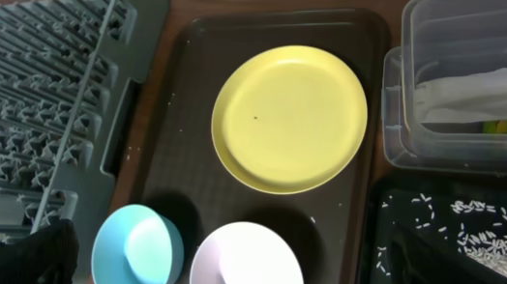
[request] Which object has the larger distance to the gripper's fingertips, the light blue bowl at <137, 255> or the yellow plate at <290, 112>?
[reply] the light blue bowl
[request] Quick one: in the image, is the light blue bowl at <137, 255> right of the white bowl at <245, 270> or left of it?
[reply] left
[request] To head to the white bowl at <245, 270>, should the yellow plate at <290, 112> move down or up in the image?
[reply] down
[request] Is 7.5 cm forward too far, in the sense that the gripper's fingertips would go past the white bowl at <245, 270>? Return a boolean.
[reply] false
